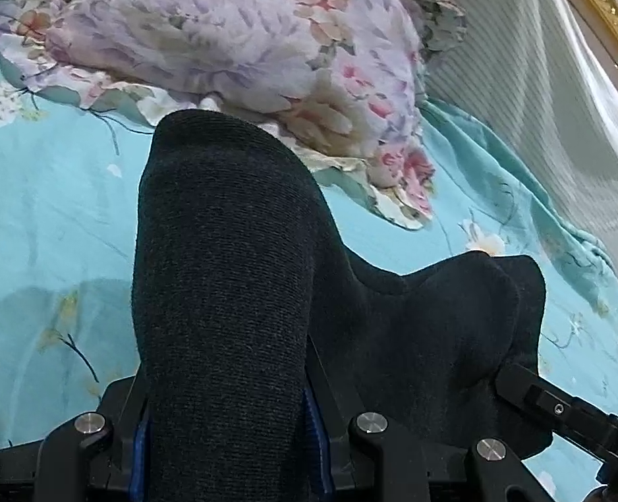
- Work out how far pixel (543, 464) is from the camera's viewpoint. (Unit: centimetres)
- Close to 33.0 centimetres.
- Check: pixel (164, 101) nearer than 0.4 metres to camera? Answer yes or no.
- yes
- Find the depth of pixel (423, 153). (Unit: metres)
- I'd say 0.459 metres.
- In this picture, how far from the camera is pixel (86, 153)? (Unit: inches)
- That's 9.1 inches.
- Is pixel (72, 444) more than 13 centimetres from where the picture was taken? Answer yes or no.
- no
